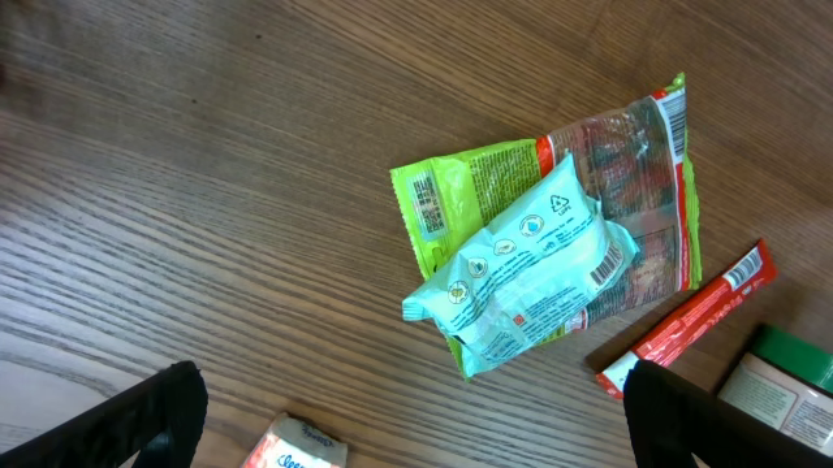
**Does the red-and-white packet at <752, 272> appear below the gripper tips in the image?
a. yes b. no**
b.

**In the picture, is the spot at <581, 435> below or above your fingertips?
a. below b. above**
a.

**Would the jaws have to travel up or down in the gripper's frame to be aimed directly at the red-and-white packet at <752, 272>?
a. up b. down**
b.

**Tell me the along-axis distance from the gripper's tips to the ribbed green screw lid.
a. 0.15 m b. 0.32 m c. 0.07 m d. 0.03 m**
a.

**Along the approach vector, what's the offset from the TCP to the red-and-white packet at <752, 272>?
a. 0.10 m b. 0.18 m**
b.

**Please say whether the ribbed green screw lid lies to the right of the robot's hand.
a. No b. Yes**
b.

